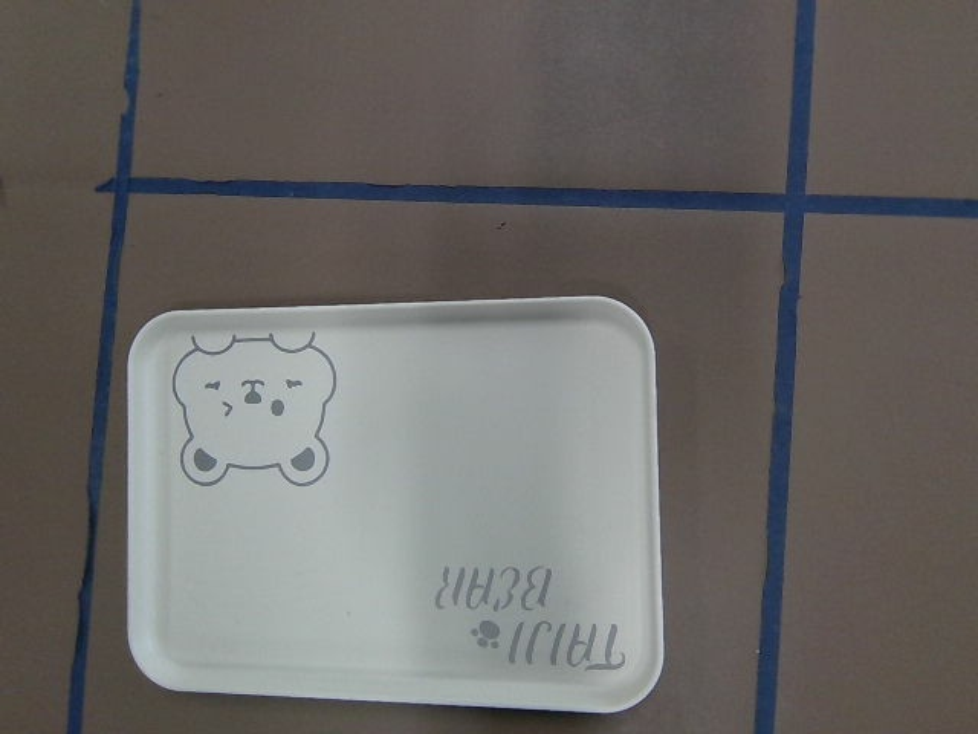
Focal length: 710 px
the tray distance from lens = 16.1 inches.
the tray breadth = 12.3 inches.
